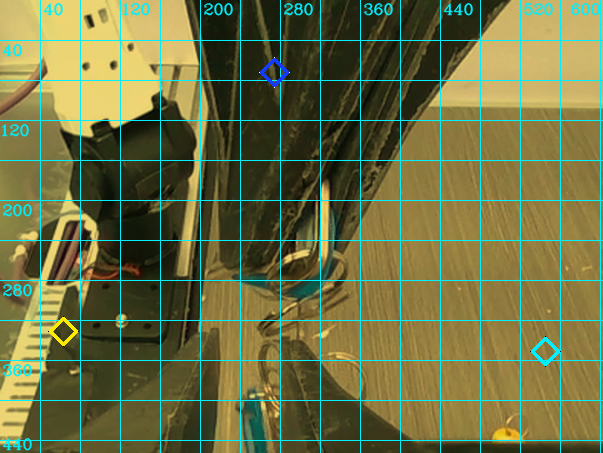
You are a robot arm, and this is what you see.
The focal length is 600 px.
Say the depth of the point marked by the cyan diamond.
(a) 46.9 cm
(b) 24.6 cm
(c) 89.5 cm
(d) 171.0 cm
(a)
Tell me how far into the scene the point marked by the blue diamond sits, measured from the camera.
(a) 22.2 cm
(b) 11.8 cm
(b)
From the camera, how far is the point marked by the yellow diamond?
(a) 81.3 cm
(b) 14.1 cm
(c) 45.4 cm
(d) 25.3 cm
(c)
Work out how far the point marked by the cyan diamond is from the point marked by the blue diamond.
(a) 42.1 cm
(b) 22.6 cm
(a)
